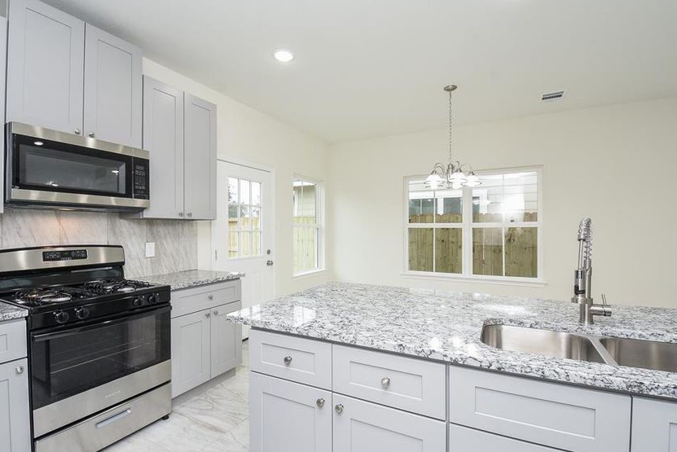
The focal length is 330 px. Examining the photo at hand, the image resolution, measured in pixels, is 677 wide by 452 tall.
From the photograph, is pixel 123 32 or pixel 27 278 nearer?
pixel 27 278

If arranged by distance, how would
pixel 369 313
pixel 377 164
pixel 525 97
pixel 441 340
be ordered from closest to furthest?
pixel 441 340 < pixel 369 313 < pixel 525 97 < pixel 377 164

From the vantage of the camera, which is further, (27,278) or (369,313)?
(27,278)

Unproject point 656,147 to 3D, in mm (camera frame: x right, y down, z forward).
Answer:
(3544, -881, 3737)

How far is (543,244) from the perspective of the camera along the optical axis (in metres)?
4.25

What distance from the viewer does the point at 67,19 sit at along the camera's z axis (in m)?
2.05

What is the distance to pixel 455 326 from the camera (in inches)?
53.8

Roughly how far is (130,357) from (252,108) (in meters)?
2.94

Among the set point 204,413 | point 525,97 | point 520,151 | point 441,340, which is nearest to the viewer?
point 441,340

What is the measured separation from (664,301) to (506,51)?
3.32m

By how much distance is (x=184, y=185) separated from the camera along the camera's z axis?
282cm

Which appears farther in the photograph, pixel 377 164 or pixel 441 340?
pixel 377 164

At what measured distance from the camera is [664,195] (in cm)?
370

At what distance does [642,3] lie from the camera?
2122mm

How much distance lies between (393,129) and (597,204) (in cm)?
270

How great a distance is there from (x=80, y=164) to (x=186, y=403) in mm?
1855

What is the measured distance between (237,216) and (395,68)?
7.33 ft

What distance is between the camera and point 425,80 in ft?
10.5

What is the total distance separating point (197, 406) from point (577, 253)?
172 inches

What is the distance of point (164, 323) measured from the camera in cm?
227

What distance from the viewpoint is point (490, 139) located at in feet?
14.8

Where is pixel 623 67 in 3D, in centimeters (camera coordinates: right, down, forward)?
(252, -140, 296)

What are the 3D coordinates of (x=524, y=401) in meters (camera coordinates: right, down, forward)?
(0.57, 0.53, 1.02)
